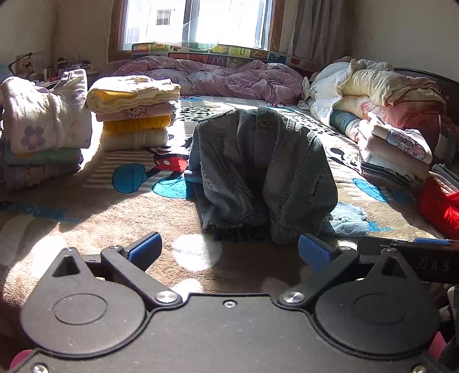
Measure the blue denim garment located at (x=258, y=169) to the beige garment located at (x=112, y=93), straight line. 0.391 m
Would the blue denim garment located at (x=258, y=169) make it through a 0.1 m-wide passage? nope
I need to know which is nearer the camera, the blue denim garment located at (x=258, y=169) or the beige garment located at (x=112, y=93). the blue denim garment
